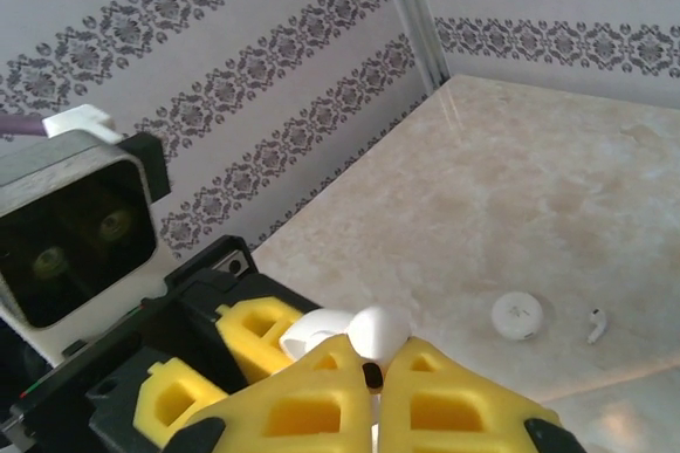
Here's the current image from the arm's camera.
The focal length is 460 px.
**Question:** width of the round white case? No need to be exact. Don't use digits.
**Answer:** Five centimetres.

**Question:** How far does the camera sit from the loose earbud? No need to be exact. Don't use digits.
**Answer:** Forty-two centimetres.

